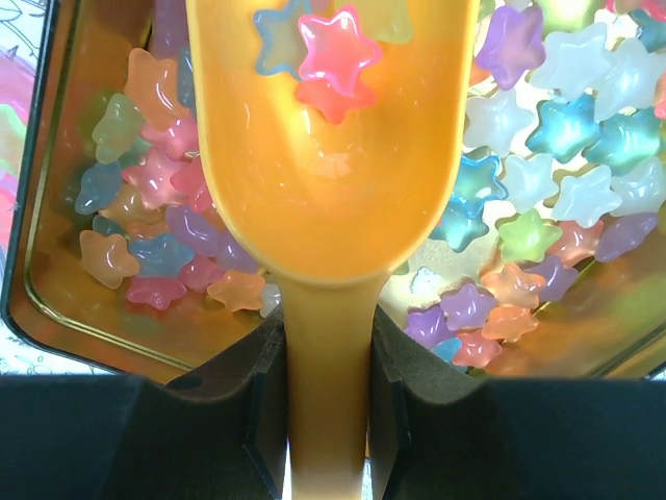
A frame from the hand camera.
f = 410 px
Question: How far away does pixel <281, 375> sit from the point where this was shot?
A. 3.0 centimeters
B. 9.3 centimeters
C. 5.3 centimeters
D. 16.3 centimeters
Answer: B. 9.3 centimeters

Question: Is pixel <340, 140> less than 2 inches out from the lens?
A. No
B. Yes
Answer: A. No

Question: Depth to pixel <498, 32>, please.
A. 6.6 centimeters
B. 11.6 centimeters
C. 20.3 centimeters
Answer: B. 11.6 centimeters

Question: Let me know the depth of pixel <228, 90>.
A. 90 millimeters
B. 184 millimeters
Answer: A. 90 millimeters

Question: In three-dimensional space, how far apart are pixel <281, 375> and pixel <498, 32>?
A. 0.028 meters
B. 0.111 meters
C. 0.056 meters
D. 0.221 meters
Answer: B. 0.111 meters

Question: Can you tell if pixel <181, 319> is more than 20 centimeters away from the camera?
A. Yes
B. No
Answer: B. No

